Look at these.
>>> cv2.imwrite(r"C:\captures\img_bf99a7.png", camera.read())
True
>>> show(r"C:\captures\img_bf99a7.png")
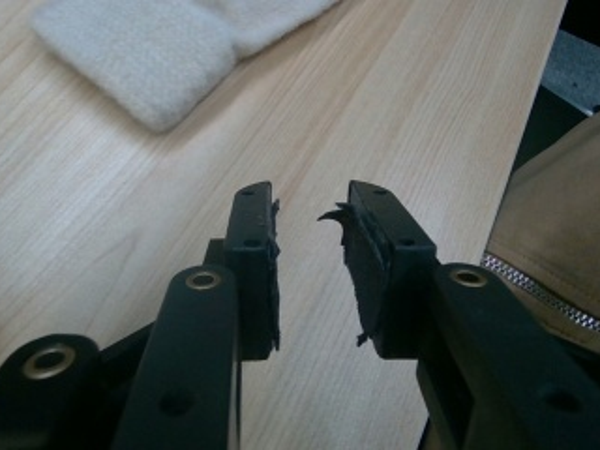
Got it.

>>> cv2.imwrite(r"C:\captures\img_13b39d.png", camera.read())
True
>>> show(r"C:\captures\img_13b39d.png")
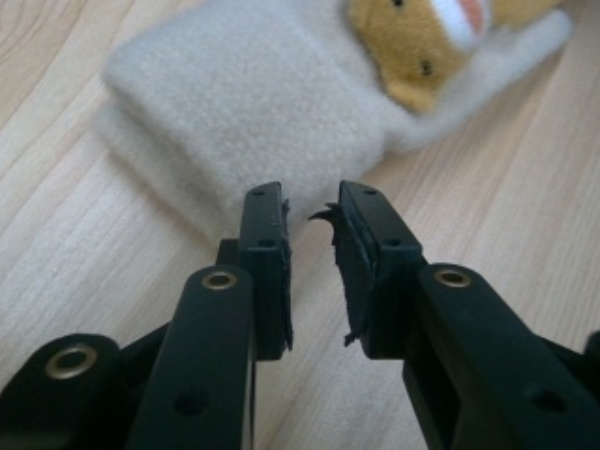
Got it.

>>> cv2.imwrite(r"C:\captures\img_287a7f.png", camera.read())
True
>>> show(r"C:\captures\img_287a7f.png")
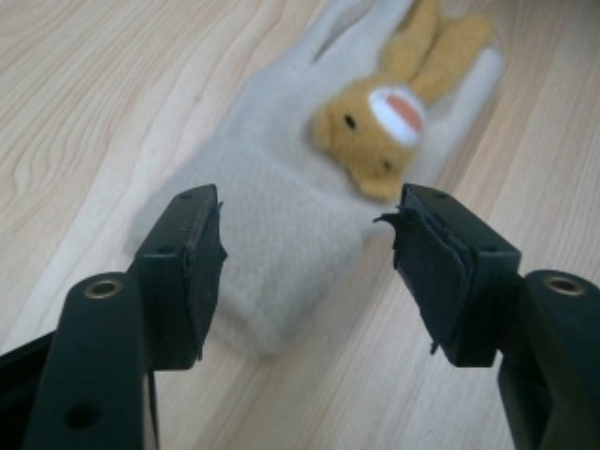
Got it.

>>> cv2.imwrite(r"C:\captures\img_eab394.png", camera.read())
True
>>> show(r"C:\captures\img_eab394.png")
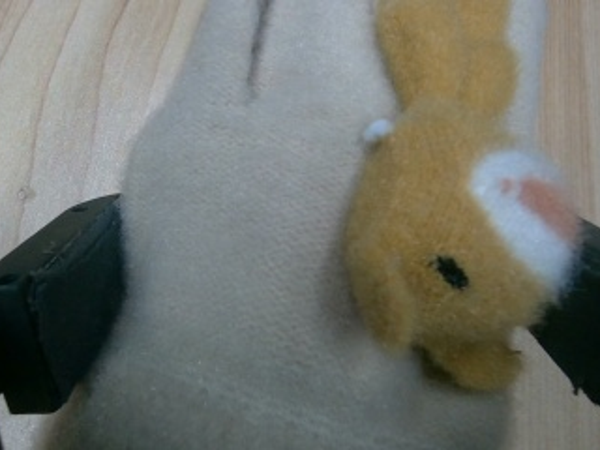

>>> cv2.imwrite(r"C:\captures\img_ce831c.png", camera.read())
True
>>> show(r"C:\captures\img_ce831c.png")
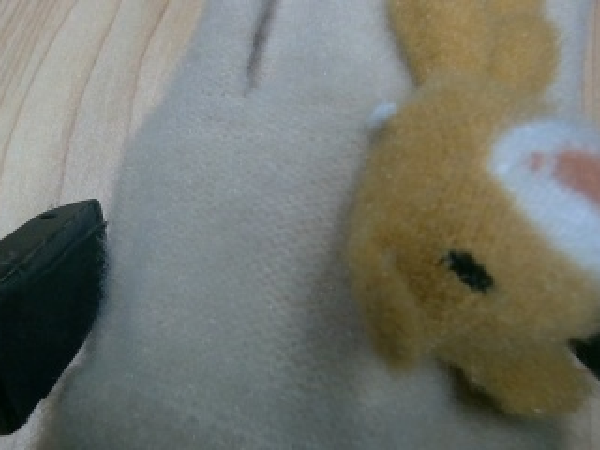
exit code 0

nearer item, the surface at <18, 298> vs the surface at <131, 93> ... surface at <18, 298>
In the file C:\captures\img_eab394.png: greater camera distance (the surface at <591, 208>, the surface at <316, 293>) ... surface at <591, 208>
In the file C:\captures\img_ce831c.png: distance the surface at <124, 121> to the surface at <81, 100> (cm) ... 1.5
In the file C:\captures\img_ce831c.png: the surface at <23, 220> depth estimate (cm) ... 9.8
